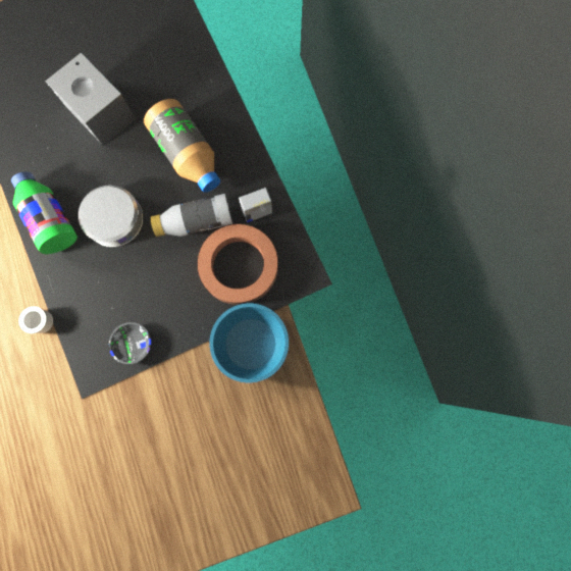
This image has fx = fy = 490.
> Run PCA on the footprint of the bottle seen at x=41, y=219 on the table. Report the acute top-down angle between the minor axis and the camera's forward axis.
58°
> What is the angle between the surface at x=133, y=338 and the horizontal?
0°
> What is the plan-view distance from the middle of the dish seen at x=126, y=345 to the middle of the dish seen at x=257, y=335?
0.168 m
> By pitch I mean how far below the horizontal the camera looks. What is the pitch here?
80°
